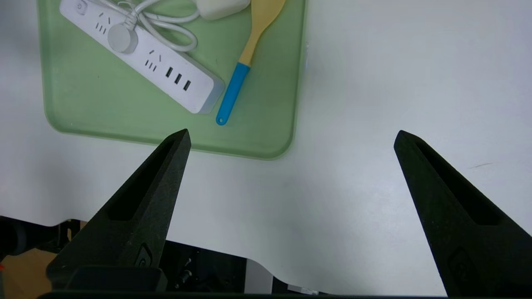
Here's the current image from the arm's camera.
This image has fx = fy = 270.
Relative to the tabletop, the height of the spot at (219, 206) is 0 millimetres.
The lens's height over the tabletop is 325 millimetres.
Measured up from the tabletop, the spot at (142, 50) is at 34 millimetres.
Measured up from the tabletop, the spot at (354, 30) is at 0 millimetres.
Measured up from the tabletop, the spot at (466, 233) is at 246 millimetres.
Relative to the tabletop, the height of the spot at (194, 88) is 32 millimetres.
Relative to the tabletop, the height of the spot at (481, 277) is 253 millimetres.
